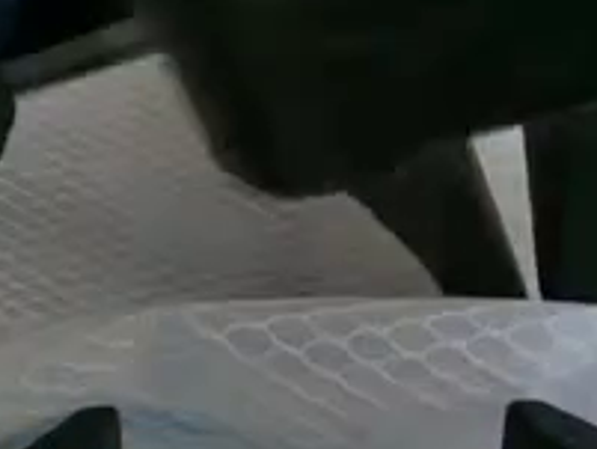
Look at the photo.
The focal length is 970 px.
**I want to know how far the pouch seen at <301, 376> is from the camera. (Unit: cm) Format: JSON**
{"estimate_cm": 13.5}

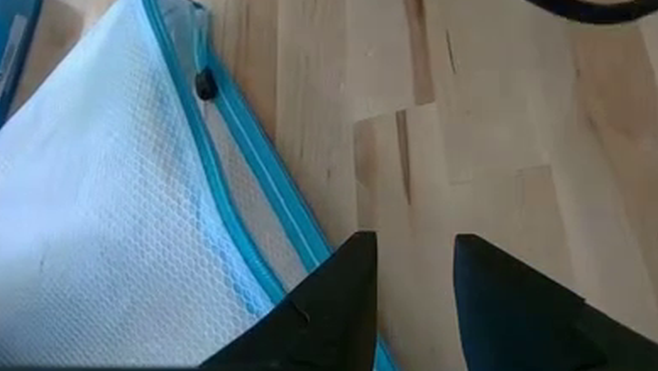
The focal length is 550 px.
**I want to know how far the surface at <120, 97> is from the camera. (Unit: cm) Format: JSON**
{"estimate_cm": 29.7}

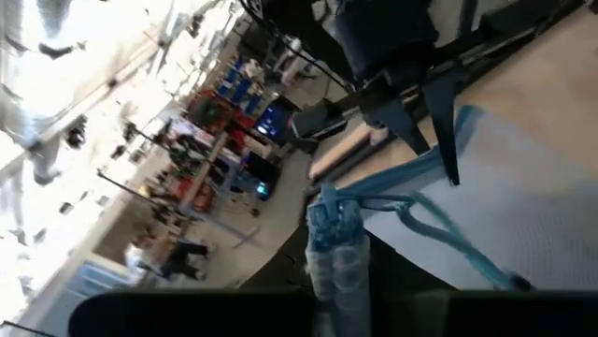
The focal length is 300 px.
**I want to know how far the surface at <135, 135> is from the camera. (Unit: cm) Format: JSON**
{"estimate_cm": 467.5}

